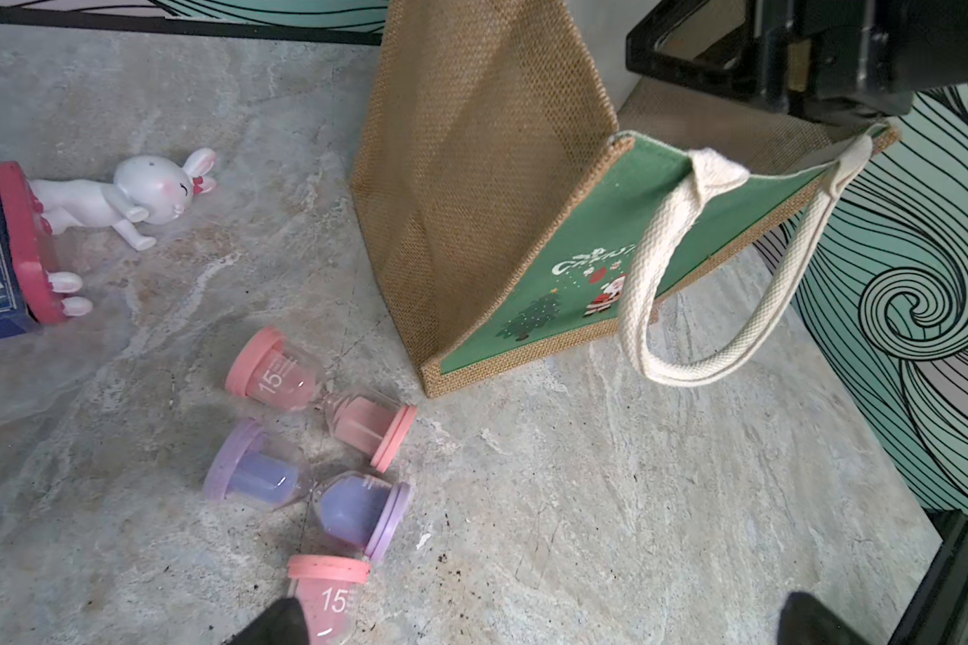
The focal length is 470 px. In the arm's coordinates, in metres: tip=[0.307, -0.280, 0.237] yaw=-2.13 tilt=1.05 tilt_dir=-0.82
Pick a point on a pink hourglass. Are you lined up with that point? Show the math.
Pink hourglass: at (326, 613)
Going straight down, the gripper lands at: (376, 624)
Error right in the image ≈ -0.031 m
Error up in the image ≈ 0.004 m
Image right, in the arm's axes = (cos(yaw), sin(yaw)) = (cos(-2.13), sin(-2.13)) = (-0.531, -0.848)
Image up, in the arm's axes = (-sin(yaw), cos(yaw)) = (0.848, -0.531)
Move = error right * image right + error up * image up = -0.031 * (-0.531, -0.848) + 0.004 * (0.848, -0.531) = (0.020, 0.024) m
Target = tip + move = (0.307, -0.280) + (0.020, 0.024) = (0.327, -0.256) m
Distance to move = sqrt(0.020^2 + 0.024^2) = 0.031 m
Lined up (within 0.02 m)? 0.031 >= 0.02, so no
